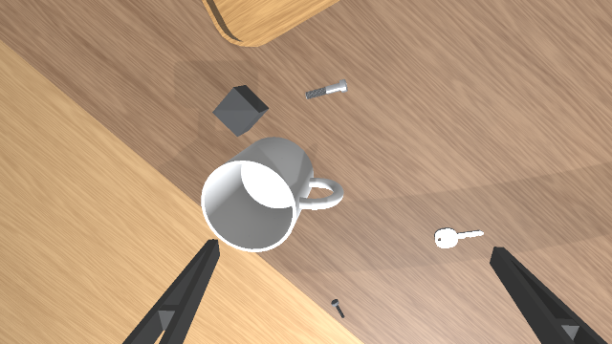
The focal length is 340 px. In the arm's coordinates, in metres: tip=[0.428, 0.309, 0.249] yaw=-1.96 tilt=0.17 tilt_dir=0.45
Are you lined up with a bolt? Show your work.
Bolt: pixel (328, 90)
Where the gripper would land: (365, 120)
Gap right in the picture: about -0.038 m
Gap up in the picture: about 0.030 m
Picture right, in the arm's axes = (cos(yaw), sin(yaw)) = (cos(-1.96), sin(-1.96)) = (-0.379, -0.925)
Picture up, in the arm's axes = (-sin(yaw), cos(yaw)) = (0.925, -0.379)
Move = gap right * picture right + gap up * picture up = -0.038 * (-0.379, -0.925) + 0.030 * (0.925, -0.379) = (0.042, 0.024) m
Goal = tip + move = (0.428, 0.309) + (0.042, 0.024) = (0.470, 0.333) m
Distance to move = sqrt(0.042^2 + 0.024^2) = 0.048 m
Lined up (within 0.02 m)? 0.048 >= 0.02, so no
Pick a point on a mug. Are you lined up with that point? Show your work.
Mug: pixel (260, 198)
Where the gripper would land: (365, 120)
Gap right in the picture: about -0.114 m
Gap up in the picture: about -0.093 m
Picture right, in the arm's axes = (cos(yaw), sin(yaw)) = (cos(-1.96), sin(-1.96)) = (-0.379, -0.925)
Picture up, in the arm's axes = (-sin(yaw), cos(yaw)) = (0.925, -0.379)
Move = gap right * picture right + gap up * picture up = -0.114 * (-0.379, -0.925) + (-0.093) * (0.925, -0.379) = (-0.043, 0.141) m
Goal = tip + move = (0.428, 0.309) + (-0.043, 0.141) = (0.385, 0.450) m
Distance to move = sqrt((-0.043)^2 + 0.141^2) = 0.147 m
Lined up (within 0.02 m)? 0.147 >= 0.02, so no
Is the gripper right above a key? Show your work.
Key: pixel (452, 236)
Where the gripper would land: (365, 120)
Gap right in the picture: about 0.099 m
Gap up in the picture: about -0.120 m
Picture right, in the arm's axes = (cos(yaw), sin(yaw)) = (cos(-1.96), sin(-1.96)) = (-0.379, -0.925)
Picture up, in the arm's axes = (-sin(yaw), cos(yaw)) = (0.925, -0.379)
Move = gap right * picture right + gap up * picture up = 0.099 * (-0.379, -0.925) + (-0.120) * (0.925, -0.379) = (-0.149, -0.046) m
Goal = tip + move = (0.428, 0.309) + (-0.149, -0.046) = (0.279, 0.263) m
Distance to move = sqrt((-0.149)^2 + (-0.046)^2) = 0.156 m
Lined up (within 0.02 m)? 0.156 >= 0.02, so no
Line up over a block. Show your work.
Block: pixel (240, 110)
Where the gripper would land: (365, 120)
Gap right in the picture: about -0.121 m
Gap up in the picture: about 0.011 m
Picture right, in the arm's axes = (cos(yaw), sin(yaw)) = (cos(-1.96), sin(-1.96)) = (-0.379, -0.925)
Picture up, in the arm's axes = (-sin(yaw), cos(yaw)) = (0.925, -0.379)
Move = gap right * picture right + gap up * picture up = -0.121 * (-0.379, -0.925) + 0.011 * (0.925, -0.379) = (0.056, 0.108) m
Goal = tip + move = (0.428, 0.309) + (0.056, 0.108) = (0.484, 0.417) m
Distance to move = sqrt(0.056^2 + 0.108^2) = 0.122 m
Lined up before the move (within 0.02 m)? 0.122 >= 0.02, so no
